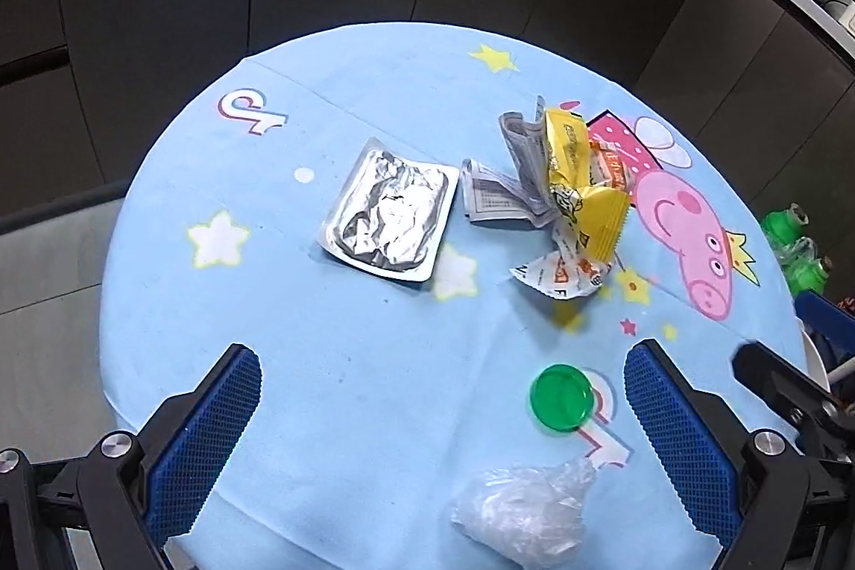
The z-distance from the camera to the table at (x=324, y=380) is 208mm.
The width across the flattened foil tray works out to 66mm.
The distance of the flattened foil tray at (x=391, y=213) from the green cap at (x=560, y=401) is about 145mm.
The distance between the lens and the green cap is 231mm.
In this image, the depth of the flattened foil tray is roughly 272mm.
